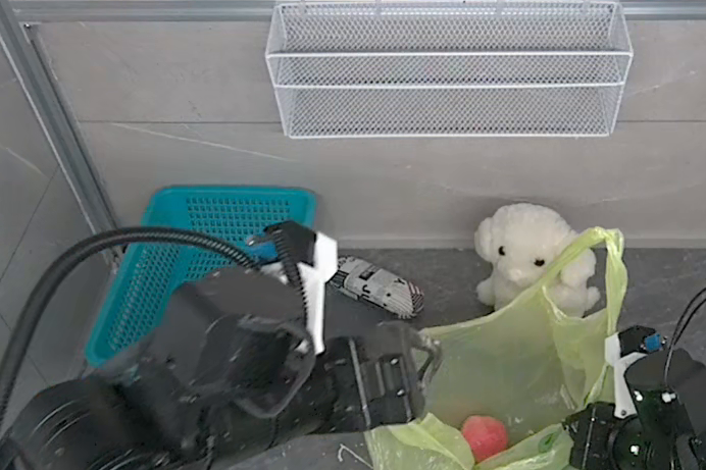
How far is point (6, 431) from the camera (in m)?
0.377
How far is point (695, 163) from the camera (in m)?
1.142
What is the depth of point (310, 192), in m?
1.200
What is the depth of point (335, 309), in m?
1.146
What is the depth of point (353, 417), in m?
0.491
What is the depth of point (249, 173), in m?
1.167
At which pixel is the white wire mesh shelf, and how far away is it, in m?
(566, 76), 0.900 m
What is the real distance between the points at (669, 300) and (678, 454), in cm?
60.1
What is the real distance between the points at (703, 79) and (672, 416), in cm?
61.4
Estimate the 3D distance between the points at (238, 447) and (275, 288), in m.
0.096
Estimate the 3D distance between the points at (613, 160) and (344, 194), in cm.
42.8
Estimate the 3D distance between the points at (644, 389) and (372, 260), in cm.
65.7
